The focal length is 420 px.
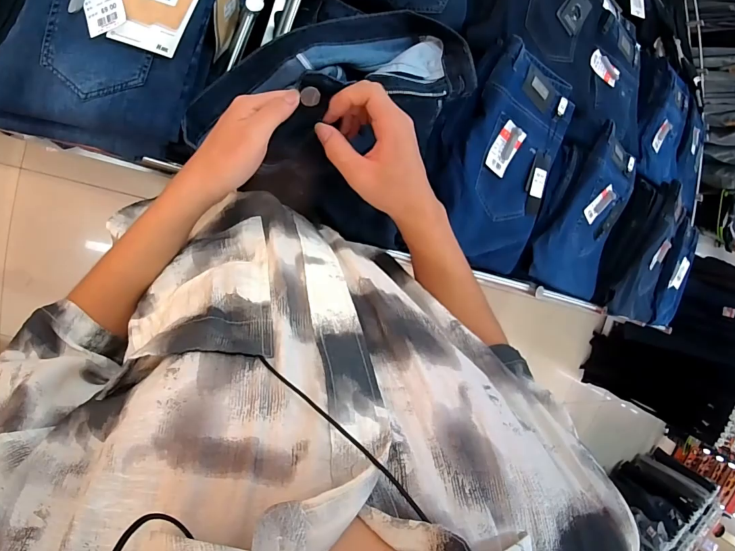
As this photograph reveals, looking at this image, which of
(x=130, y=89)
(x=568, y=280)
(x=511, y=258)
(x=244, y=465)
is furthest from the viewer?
(x=568, y=280)

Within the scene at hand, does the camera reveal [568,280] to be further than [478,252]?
Yes

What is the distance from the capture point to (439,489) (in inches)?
7.58

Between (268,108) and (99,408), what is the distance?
254 mm

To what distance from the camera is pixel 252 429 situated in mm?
191

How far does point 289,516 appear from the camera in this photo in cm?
14.5

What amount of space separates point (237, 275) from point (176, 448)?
14.6 centimetres

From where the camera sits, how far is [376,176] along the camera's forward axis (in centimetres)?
34.0

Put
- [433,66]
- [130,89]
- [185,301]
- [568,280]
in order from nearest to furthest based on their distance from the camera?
[185,301], [130,89], [433,66], [568,280]

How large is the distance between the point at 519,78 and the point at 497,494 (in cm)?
61.8

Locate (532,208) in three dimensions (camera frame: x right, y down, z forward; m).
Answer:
(0.312, -0.119, 0.727)

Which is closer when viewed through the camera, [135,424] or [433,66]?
[135,424]

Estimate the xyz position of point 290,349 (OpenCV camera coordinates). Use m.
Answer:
(-0.045, 0.044, 0.241)

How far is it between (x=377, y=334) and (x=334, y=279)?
0.060 m

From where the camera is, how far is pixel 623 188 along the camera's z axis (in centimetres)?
81.1

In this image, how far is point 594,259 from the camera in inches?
35.13

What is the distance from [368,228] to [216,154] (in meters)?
0.293

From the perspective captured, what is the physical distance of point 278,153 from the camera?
0.356m

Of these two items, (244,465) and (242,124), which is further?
(242,124)

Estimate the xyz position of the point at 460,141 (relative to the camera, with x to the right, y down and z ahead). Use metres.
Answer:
(0.151, -0.208, 0.623)

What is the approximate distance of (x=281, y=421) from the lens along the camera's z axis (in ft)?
0.655

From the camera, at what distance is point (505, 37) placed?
1.928 feet

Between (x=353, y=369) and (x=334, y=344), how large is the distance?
25 mm
